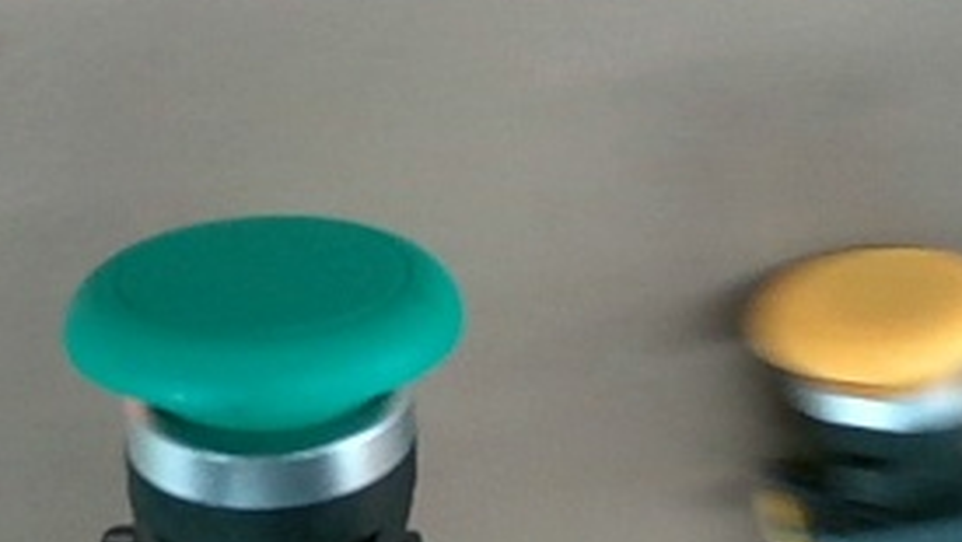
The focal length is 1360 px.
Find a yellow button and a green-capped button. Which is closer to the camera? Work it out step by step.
Yellow button: at (869, 319), depth ≈ 21.5 cm
Green-capped button: at (246, 326), depth ≈ 12.7 cm
Compare the depths: 12.7 < 21.5
Answer: green-capped button
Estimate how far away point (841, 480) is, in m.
0.22
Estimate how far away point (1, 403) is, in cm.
25.5
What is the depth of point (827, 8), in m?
0.22
